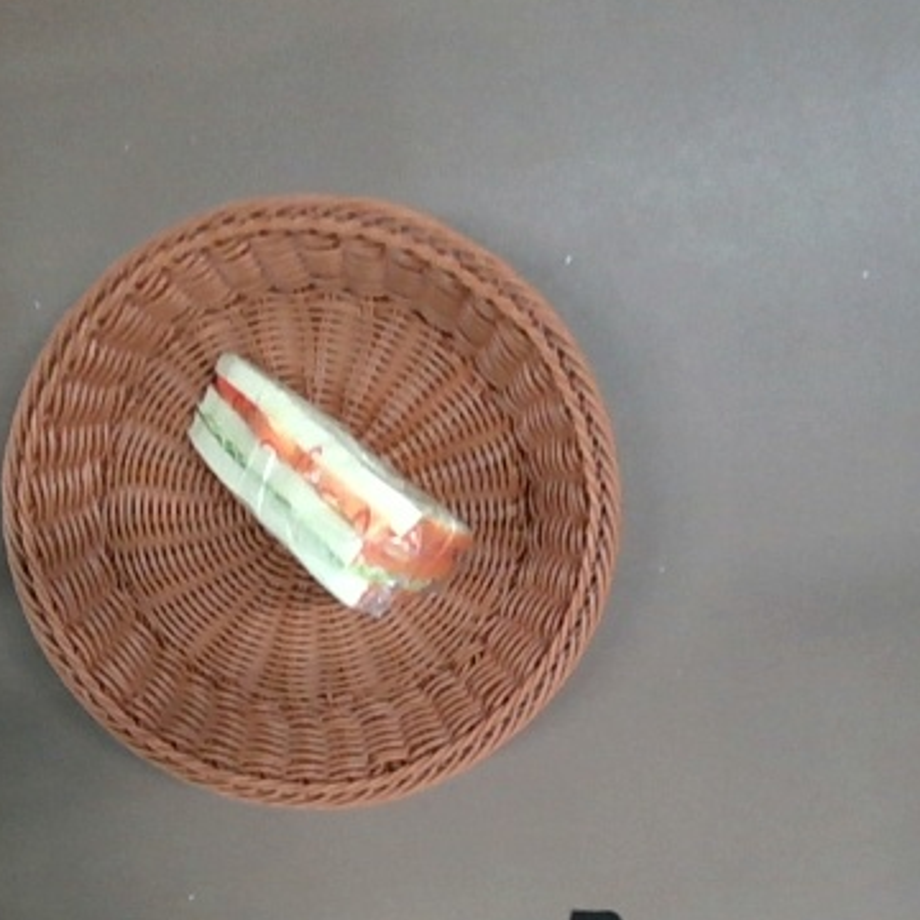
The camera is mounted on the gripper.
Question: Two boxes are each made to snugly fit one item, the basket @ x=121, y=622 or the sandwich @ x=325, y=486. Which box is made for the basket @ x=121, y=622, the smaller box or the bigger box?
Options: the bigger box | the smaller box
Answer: the bigger box

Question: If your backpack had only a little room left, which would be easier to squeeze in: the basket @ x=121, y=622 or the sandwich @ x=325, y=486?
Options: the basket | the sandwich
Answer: the sandwich

